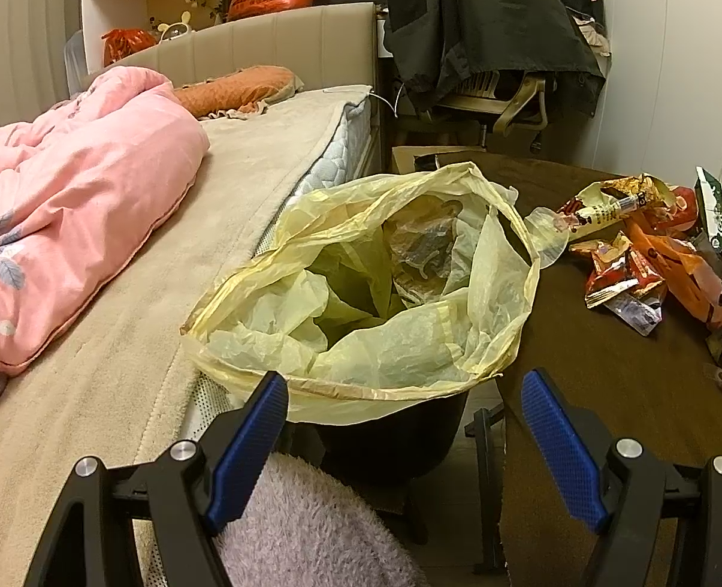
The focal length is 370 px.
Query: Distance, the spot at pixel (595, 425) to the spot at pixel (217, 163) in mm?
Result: 654mm
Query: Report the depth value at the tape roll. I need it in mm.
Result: I don't see the tape roll anywhere in the frame.
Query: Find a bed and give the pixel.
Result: (124, 321)
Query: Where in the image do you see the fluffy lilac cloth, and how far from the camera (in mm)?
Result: (312, 549), 198mm
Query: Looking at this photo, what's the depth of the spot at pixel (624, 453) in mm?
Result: 63mm
